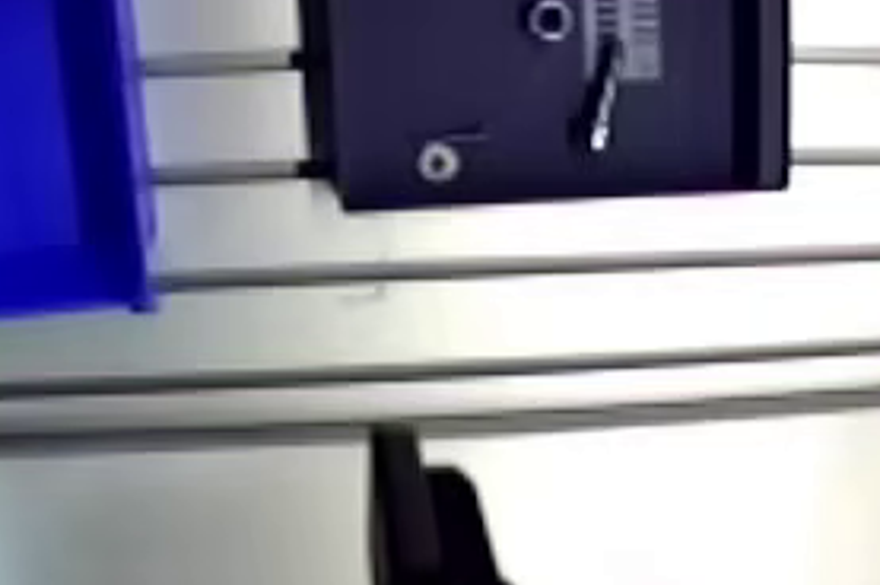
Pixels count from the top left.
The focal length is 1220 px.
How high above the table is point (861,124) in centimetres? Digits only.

0.0

